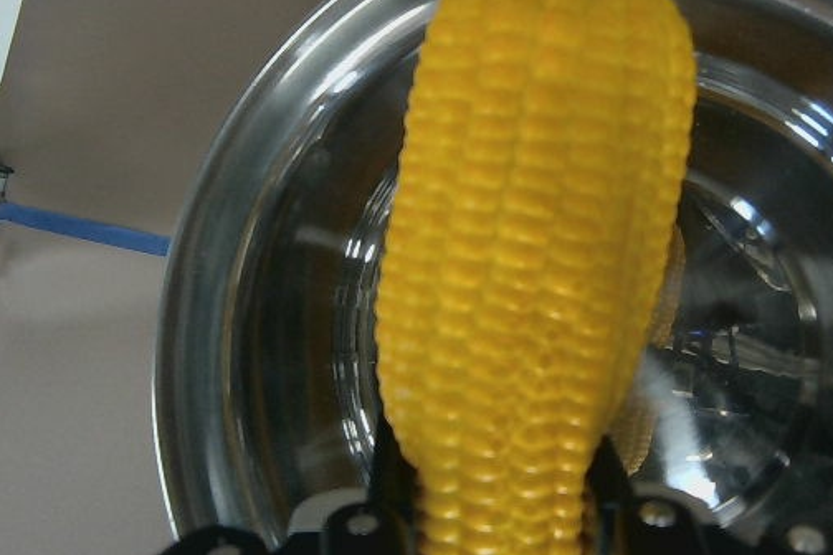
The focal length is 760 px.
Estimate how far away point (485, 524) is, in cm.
13.5
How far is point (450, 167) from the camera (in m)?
0.146
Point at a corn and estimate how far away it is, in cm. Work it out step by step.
Pixel: (551, 111)
Edges: (385, 244), (659, 289)
Span in pixels = √((659 − 385)² + (289 − 244)²) = 278 px
Actual span ≈ 5.4 cm
Distance = focal length × actual span / span in pixels = 760 × 5.4 / 278 = 14.8 cm
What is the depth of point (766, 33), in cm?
20.5
